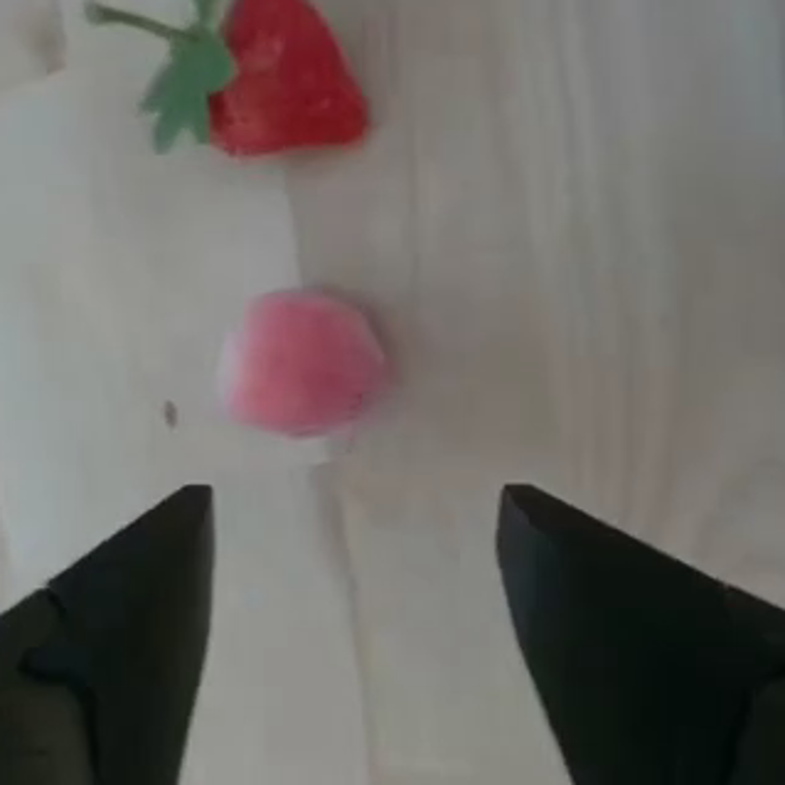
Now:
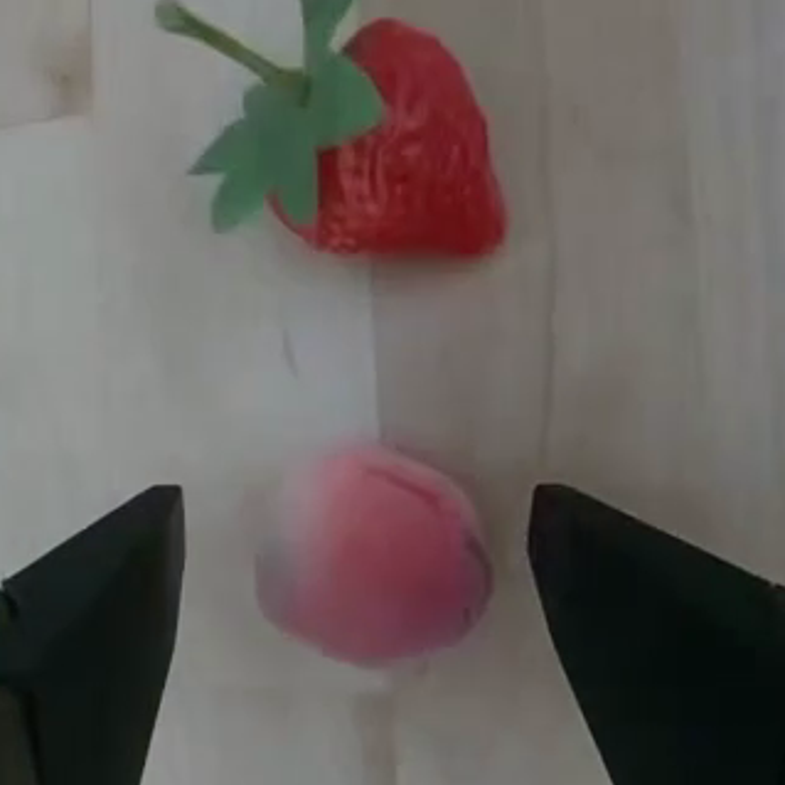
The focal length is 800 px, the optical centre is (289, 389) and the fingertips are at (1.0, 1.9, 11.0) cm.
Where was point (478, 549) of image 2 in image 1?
[370, 356]
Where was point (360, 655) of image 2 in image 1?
[293, 432]
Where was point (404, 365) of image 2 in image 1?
[316, 228]
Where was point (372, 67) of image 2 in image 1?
[242, 21]
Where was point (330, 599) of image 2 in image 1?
[271, 398]
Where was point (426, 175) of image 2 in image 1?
[289, 96]
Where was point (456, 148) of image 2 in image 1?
[311, 71]
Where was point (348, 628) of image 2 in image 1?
[283, 415]
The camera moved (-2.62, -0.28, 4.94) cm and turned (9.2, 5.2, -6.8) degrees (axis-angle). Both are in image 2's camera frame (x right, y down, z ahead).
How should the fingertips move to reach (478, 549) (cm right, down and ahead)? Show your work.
In image 1: (370, 356)
Lens distortion: small
Corrected for the turn = (370, 356) rotated by (-9.2, -5.2, 6.8) degrees = (293, 490)
Parallax in x = 293 - 478 = -185 px
Pixels from centre = 293 - 289 = 4 px
Depth = (focal length * move right - pixels from centre * move ahead) / parallax = (800 * (-2.62) - 4 * 4.94) / (-185) = (-2096 - 19.76) / (-185) = -2115.76 / (-185) = 11.4 cm
Right of the camera = (x - centre x) * depth / focal length = (478 - 289) * 11.4 / 800 = 2.7 cm
Down from the camera = (y - centre y) * depth / focal length = (549 - 389) * 11.4 / 800 = 2.3 cm
From the fingertips = (right, down, depth) - fingertips = (2.7, 2.3, 11.4) - (1.0, 1.9, 11.0) = (1.7, 0.4, 0.4) cm
Would closing now pinch that exact spot? yes
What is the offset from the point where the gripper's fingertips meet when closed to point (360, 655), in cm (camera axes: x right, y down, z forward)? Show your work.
In image 1: (293, 432)
Lens distortion: small
Corrected for the turn = (293, 432) rotated by (-9.2, -5.2, 6.8) degrees = (206, 559)
Parallax in x = 206 - 360 = -154 px
Pixels from centre = 206 - 289 = -83 px
Depth = (focal length * move right - pixels from centre * move ahead) / parallax = (800 * (-2.62) - (-83) * 4.94) / (-154) = (-2096 - (-410.02)) / (-154) = -1685.98 / (-154) = 10.9 cm
Right of the camera = (x - centre x) * depth / focal length = (360 - 289) * 10.9 / 800 = 1.0 cm
Down from the camera = (y - centre y) * depth / focal length = (655 - 389) * 10.9 / 800 = 3.6 cm
From the fingertips = (right, down, depth) - fingertips = (1.0, 3.6, 10.9) - (1.0, 1.9, 11.0) = (0.0, 1.7, -0.1) cm
Would closing now pinch that exact spot? maybe
